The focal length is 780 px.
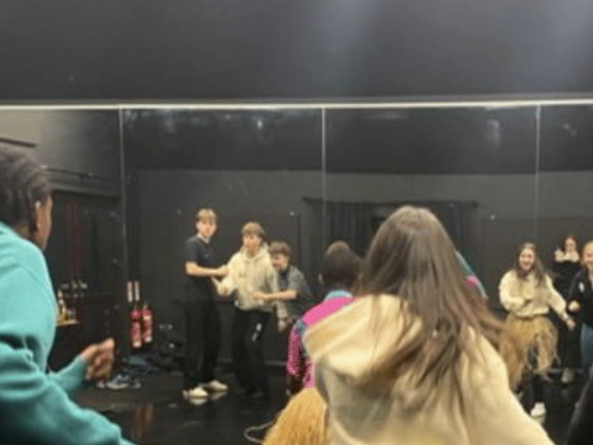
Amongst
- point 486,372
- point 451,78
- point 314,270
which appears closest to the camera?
point 486,372

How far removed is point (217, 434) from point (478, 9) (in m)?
3.06

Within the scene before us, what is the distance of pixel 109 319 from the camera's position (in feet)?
18.5

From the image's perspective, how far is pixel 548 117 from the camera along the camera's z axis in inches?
173

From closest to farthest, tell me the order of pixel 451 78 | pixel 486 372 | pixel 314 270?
pixel 486 372 → pixel 451 78 → pixel 314 270

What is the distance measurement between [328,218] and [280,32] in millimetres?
1290

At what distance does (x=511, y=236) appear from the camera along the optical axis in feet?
15.4

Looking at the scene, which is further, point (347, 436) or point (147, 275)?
point (147, 275)

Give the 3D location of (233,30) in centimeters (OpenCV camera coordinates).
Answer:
(-33, -102, 418)

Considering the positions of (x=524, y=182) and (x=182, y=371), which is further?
(x=182, y=371)

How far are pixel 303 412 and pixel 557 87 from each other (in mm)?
2568

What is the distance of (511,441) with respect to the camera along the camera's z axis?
1356mm

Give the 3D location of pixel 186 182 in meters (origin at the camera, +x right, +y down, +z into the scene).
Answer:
(-0.75, -0.27, 5.32)

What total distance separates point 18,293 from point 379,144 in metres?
3.47

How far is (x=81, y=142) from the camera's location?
16.7ft

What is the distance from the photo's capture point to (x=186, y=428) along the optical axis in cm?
521

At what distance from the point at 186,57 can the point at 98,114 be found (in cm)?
79

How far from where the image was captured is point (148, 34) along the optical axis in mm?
4238

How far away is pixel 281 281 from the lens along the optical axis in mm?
5269

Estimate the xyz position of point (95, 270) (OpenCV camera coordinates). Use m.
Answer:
(-1.45, 0.34, 5.58)

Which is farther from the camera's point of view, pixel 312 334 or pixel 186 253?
pixel 186 253

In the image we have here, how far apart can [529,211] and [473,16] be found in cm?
126

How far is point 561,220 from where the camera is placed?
463 centimetres
